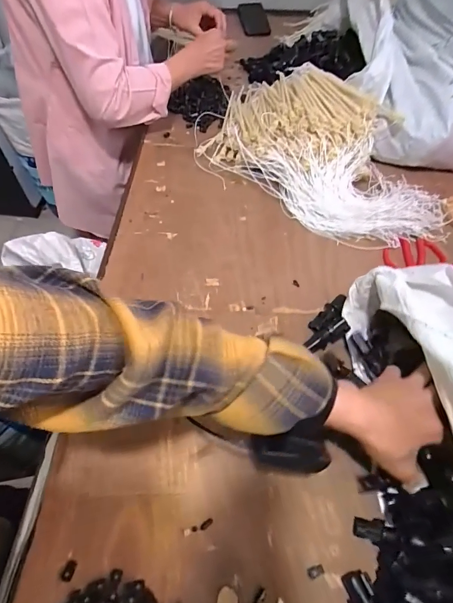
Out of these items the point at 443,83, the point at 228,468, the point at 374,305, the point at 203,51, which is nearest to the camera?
the point at 228,468

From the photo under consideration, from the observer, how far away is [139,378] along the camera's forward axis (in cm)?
23.8

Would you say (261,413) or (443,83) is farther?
(443,83)

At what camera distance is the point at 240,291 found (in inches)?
20.58

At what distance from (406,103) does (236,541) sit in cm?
73.9

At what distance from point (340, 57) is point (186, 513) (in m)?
0.944

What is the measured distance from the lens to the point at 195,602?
0.320 meters

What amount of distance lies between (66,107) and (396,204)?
0.660 m

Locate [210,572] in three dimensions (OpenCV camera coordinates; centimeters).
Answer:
(-1.5, 25.4, 33.5)

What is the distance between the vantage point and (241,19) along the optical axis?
118.7 cm

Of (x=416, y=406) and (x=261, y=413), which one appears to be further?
(x=416, y=406)

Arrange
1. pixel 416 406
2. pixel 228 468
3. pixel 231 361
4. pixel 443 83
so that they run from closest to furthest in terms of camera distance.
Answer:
pixel 231 361 → pixel 416 406 → pixel 228 468 → pixel 443 83

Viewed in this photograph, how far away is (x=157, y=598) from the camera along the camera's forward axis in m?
0.318

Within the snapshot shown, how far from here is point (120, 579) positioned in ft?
1.067

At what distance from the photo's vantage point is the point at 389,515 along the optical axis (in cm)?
36.2

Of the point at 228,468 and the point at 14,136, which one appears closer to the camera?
the point at 228,468

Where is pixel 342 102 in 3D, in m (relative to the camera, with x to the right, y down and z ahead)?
(0.208, -0.357, 0.646)

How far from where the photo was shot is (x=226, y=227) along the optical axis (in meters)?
0.606

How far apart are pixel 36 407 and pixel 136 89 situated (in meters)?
0.608

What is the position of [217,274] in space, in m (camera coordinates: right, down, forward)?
(-0.013, -0.041, 0.538)

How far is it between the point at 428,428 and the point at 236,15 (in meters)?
1.373

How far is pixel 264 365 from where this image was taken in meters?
0.290
